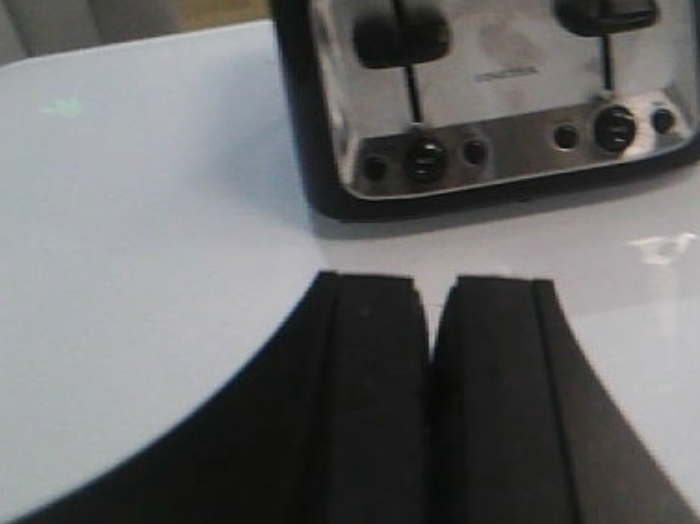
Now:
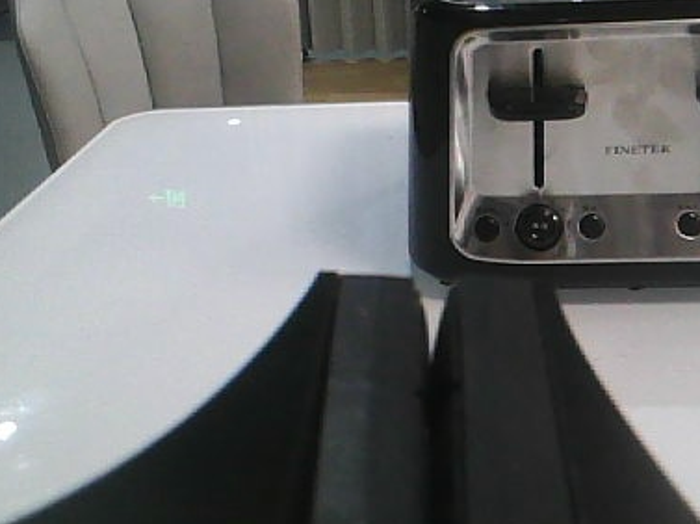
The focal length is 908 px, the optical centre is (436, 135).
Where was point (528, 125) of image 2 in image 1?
[398, 69]
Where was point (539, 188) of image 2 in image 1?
[419, 123]
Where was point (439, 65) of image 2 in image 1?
[300, 20]
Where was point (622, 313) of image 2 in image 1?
[512, 226]
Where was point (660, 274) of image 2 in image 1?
[542, 185]
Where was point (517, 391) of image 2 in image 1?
on the gripper
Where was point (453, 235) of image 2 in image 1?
[344, 179]
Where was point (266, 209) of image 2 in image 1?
[154, 164]
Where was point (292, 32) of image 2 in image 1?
out of view
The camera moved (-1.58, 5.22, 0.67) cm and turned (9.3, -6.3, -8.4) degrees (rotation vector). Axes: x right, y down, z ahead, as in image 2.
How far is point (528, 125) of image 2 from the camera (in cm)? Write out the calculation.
In image 1: (398, 69)
Lens distortion: small
With the camera's turn undone = (398, 69) rotated by (-9.3, 6.3, 8.4) degrees = (497, 219)
Shift in y = 219 - 125 = 94 px
Pixels from centre = 219 - 135 = 84 px
Depth = (focal length * move down - pixels from centre * move ahead) / shift = (908 * 5.22 - 84 * 0.67) / 94 = (4739.76 - 56.28) / 94 = 4683.48 / 94 = 49.8 cm
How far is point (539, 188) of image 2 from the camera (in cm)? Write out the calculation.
In image 1: (419, 123)
Lens distortion: small
With the camera's turn undone = (419, 123) rotated by (-9.3, 6.3, 8.4) degrees = (510, 276)
Shift in y = 276 - 188 = 88 px
Pixels from centre = 276 - 135 = 141 px
Depth = (focal length * move down - pixels from centre * move ahead) / shift = (908 * 5.22 - 141 * 0.67) / 88 = (4739.76 - 94.47) / 88 = 4645.29 / 88 = 52.8 cm
